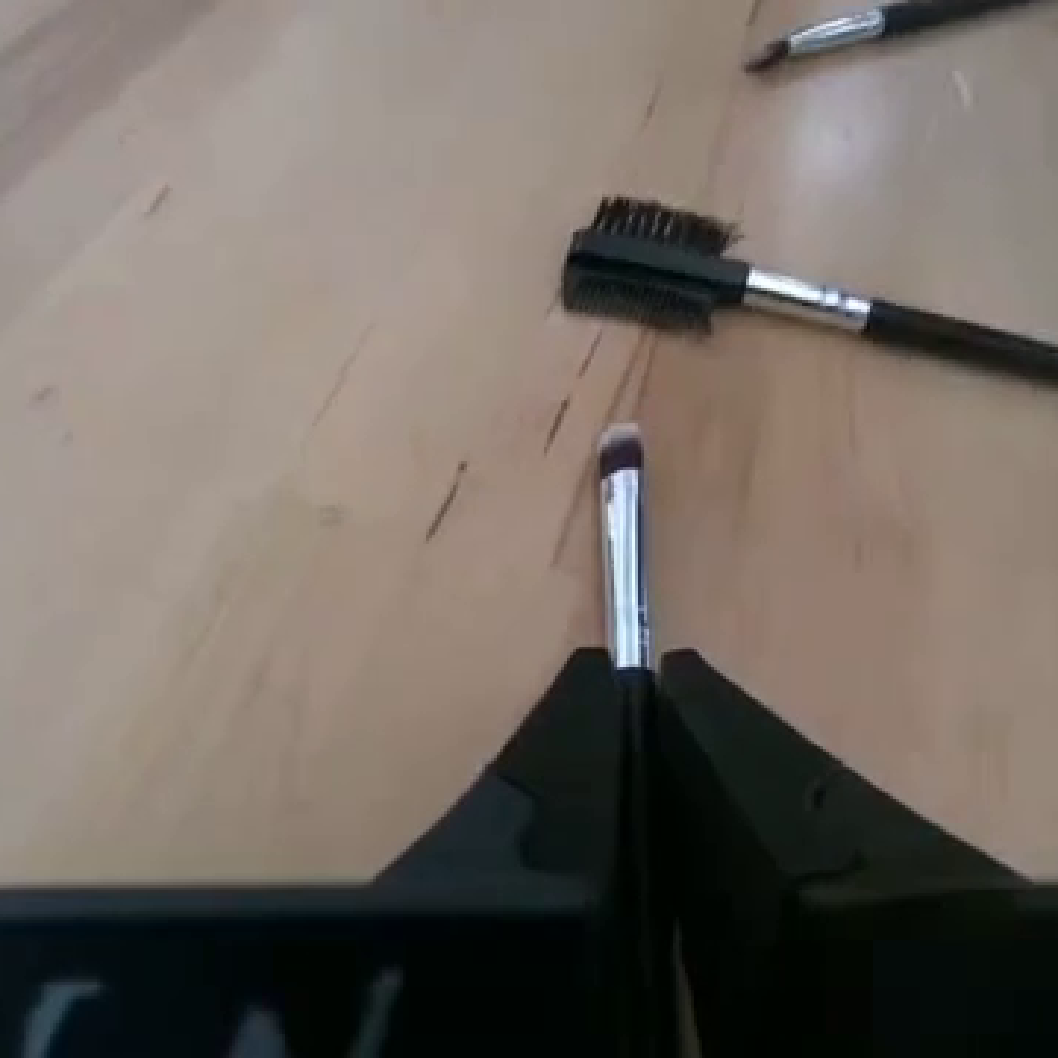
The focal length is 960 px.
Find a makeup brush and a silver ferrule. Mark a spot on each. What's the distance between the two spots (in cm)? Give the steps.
Makeup brush: at (650, 274), depth ≈ 15.8 cm
Silver ferrule: at (789, 295), depth ≈ 15.8 cm
Difference across the image ≈ 2.3 cm
Depth difference = 15.8 - 15.8 = 0.0 cm
Distance = √(difference across the image² + depth difference²) = √(2.3² + 0.0²) = 2.3 cm
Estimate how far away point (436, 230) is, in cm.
16.4
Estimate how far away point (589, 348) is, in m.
0.151
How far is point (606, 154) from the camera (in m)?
0.183
